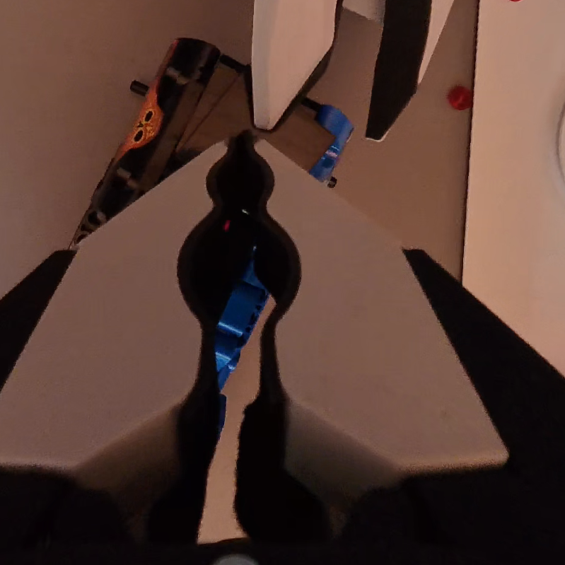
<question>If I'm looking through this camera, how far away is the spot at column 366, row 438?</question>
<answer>approximately 71mm</answer>
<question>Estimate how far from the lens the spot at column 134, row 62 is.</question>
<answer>approximately 228mm</answer>
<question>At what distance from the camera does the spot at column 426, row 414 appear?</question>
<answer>approximately 74mm</answer>
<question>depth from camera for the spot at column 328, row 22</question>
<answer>approximately 134mm</answer>
